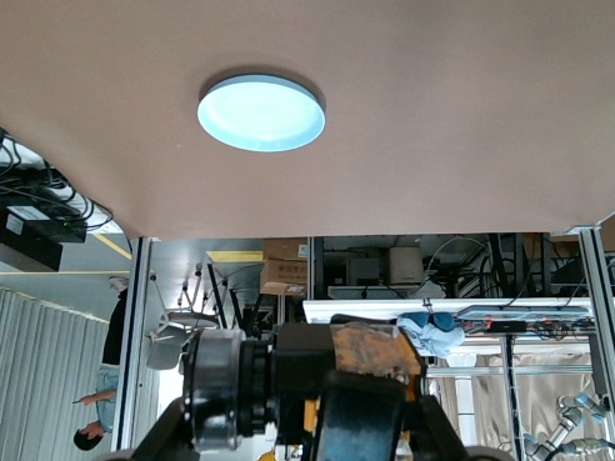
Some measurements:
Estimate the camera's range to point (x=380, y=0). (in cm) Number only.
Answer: 52.2
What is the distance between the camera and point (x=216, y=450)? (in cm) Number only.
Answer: 13.8
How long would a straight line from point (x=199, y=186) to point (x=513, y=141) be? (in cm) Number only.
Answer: 59.3
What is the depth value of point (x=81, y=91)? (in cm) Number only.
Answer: 68.7
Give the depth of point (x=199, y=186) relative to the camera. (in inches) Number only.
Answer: 38.5
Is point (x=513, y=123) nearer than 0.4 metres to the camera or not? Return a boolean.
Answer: false
